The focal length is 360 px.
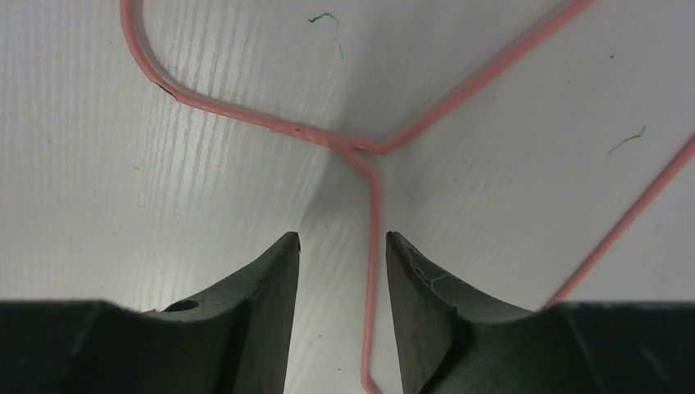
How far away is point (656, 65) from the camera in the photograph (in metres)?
0.14

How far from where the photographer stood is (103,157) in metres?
0.14

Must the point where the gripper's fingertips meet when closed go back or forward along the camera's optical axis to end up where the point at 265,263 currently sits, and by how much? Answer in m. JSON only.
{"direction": "back", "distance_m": 0.045}

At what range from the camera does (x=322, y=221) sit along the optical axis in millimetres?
161

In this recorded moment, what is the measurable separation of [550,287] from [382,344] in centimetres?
9.3

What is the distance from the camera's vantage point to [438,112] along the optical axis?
14.3cm

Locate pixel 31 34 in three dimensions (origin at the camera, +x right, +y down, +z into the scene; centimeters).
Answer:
(-11.3, -5.9, 12.6)

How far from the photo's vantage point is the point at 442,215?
0.531 ft

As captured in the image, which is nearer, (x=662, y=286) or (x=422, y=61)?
(x=422, y=61)

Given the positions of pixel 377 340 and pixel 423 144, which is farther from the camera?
pixel 377 340

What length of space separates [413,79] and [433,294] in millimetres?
88

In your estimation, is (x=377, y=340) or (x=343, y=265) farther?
(x=377, y=340)

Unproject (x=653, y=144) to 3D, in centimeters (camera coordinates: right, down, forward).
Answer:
(13.3, -2.3, 15.1)

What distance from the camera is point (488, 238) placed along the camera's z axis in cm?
16.8

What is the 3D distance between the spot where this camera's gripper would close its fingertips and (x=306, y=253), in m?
0.03

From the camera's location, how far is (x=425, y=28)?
130mm

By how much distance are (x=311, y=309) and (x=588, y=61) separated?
0.16 metres

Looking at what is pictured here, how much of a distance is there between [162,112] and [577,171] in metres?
0.18

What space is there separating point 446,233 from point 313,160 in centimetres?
7.1

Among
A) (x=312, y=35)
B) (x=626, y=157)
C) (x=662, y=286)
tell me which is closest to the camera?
(x=312, y=35)

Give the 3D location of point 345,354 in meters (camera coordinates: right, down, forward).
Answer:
(0.000, 0.086, 0.196)

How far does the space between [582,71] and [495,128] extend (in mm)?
38

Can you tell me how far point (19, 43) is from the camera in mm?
127

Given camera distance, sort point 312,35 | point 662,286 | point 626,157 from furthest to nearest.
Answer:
point 662,286, point 626,157, point 312,35

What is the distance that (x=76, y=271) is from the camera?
0.17 meters

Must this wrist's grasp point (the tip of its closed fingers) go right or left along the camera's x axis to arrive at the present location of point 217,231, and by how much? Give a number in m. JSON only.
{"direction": "left", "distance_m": 0.057}

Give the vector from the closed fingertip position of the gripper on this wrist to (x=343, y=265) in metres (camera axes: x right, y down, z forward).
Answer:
(0.001, 0.016, 0.022)
